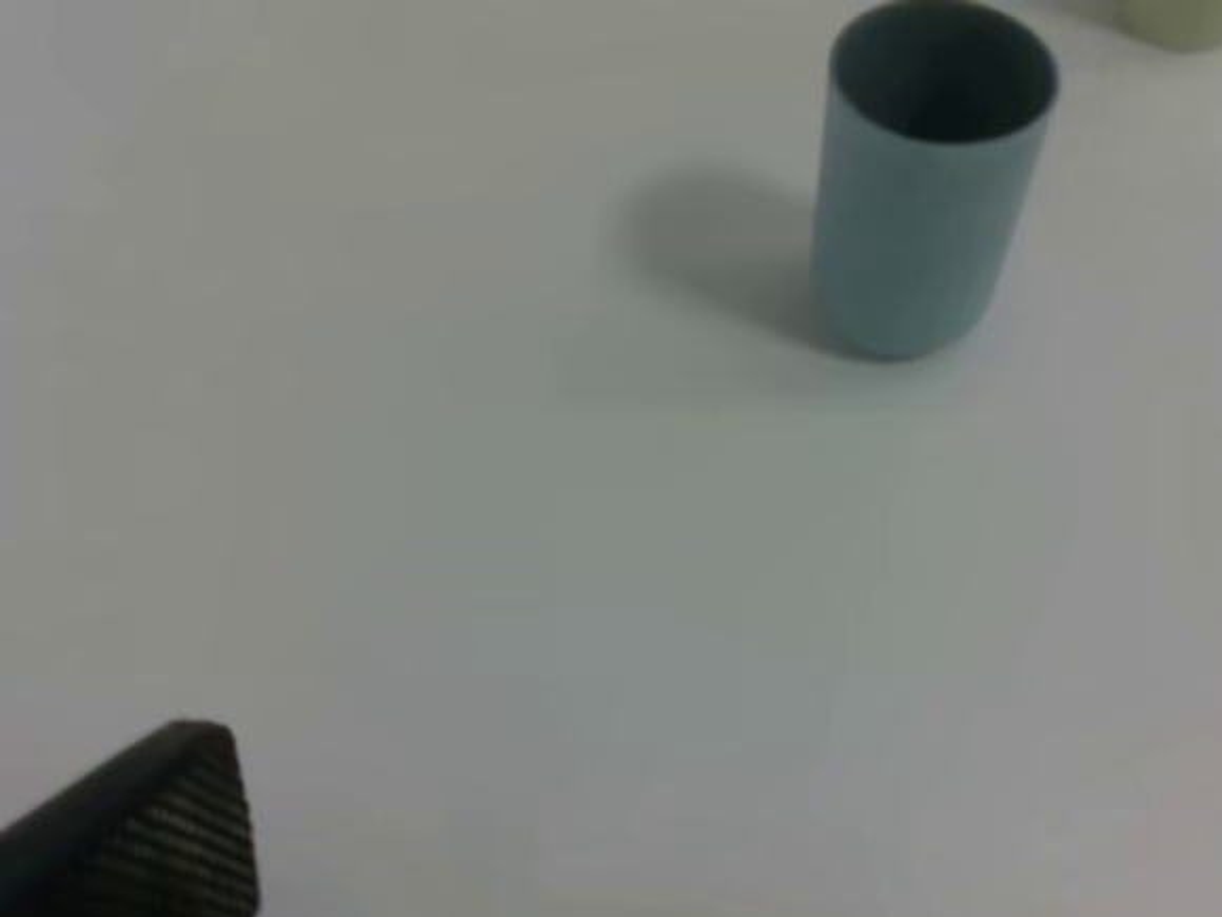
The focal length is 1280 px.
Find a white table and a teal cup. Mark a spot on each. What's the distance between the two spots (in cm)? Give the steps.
White table: at (529, 551), depth ≈ 37.5 cm
Teal cup: at (934, 182), depth ≈ 36.3 cm
Offset in the image plane ≈ 15.6 cm
Depth offset = 37.5 - 36.3 = 1.2 cm
Total distance = sqrt(offset in the image plane^2 + depth offset^2) = sqrt(15.6^2 + 1.2^2) = 15.6 cm
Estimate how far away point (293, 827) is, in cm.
32.1
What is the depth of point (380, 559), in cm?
37.4
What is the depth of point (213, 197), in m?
0.48
